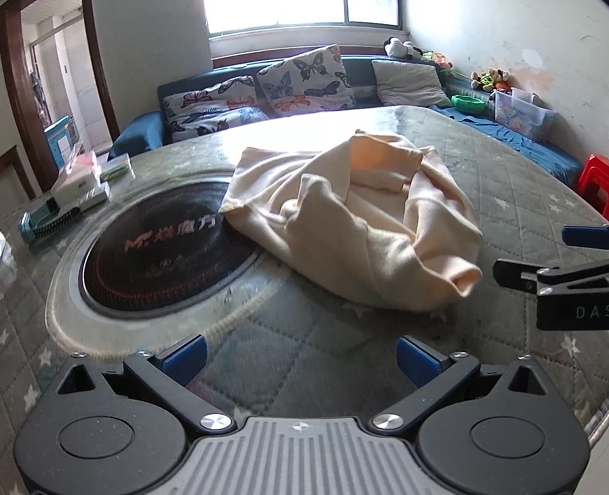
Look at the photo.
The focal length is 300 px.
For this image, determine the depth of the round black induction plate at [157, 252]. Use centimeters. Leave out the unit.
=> 27.9
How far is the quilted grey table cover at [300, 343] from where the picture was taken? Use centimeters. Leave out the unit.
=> 18.5
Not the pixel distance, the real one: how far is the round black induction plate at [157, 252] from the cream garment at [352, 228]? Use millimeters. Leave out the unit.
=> 203
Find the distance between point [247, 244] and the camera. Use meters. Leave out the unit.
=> 0.273
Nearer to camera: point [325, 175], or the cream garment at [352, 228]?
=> cream garment at [352, 228]
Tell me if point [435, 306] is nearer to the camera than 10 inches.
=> yes
